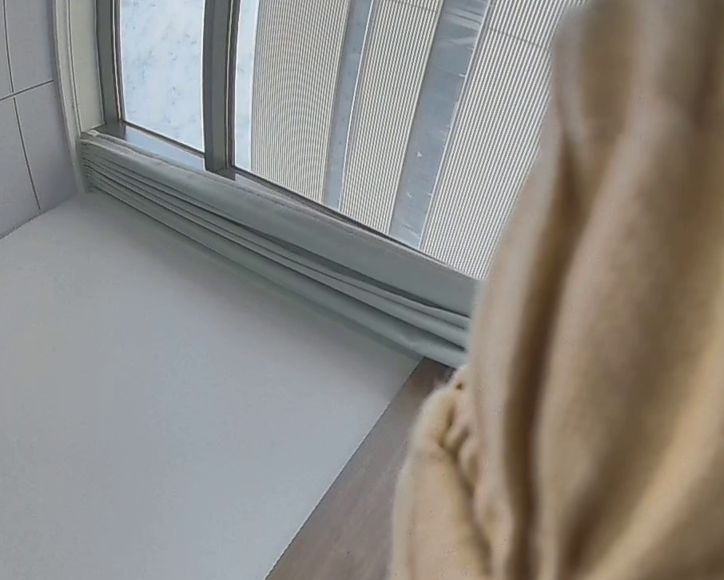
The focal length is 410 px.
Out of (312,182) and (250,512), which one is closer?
(250,512)

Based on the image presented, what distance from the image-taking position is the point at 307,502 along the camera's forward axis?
38.80 inches

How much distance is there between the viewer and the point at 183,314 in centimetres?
146.6

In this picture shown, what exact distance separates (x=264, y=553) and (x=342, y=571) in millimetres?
193

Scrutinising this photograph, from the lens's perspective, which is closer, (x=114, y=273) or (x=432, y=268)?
(x=432, y=268)

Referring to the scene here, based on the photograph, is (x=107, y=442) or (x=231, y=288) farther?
(x=231, y=288)

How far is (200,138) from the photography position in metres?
1.804

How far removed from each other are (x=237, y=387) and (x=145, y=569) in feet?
1.859

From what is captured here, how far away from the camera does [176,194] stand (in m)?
1.630

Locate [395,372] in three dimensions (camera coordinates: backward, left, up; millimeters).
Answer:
(-1334, -103, -266)

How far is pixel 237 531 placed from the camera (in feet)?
2.998

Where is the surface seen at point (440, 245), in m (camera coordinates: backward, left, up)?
(-1.280, -0.239, 0.142)

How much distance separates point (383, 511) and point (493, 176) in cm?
93.3

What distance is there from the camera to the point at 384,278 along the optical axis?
126.2cm

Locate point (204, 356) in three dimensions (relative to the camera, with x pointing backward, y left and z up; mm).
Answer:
(-1330, 513, -200)

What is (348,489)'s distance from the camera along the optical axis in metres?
0.999

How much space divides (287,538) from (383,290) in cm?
74.3

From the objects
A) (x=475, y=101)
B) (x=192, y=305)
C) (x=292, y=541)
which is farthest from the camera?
(x=192, y=305)

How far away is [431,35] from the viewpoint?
104.7cm

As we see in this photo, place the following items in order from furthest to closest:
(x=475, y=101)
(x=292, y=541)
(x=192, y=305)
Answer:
(x=192, y=305)
(x=475, y=101)
(x=292, y=541)

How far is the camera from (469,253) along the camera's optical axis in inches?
48.17

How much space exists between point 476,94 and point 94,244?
163.5 centimetres

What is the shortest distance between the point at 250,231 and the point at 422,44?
82.0 centimetres
